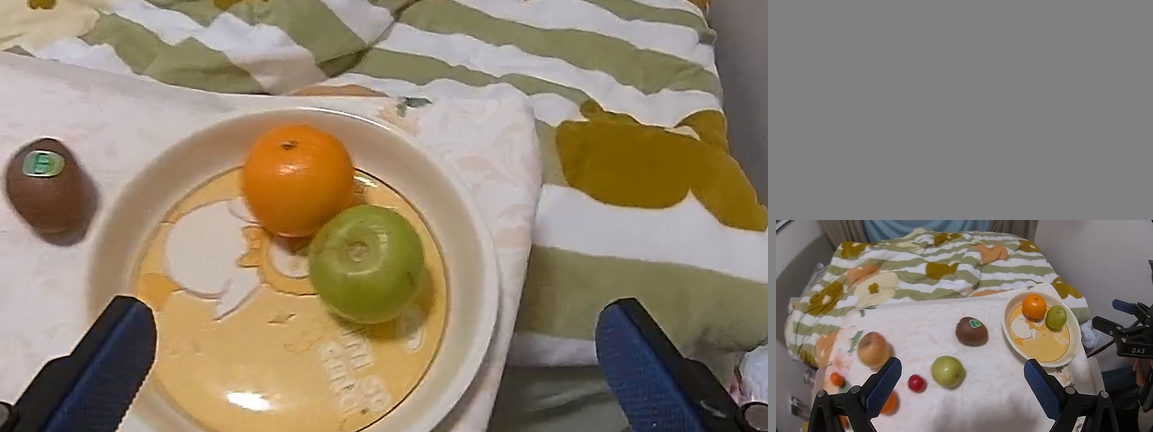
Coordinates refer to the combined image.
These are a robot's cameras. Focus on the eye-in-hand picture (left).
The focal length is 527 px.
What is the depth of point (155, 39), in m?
0.669
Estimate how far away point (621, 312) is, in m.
0.097
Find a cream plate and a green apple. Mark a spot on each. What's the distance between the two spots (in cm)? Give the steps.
Cream plate: at (277, 394), depth ≈ 22.0 cm
Green apple: at (367, 262), depth ≈ 21.5 cm
Gap in the image plane ≈ 7.6 cm
Depth gap = 22.0 − 21.5 = 0.5 cm
Distance = √(gap in the image plane² + depth gap²) = √(7.6² + 0.5²) = 7.6 cm
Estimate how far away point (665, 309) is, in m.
0.375
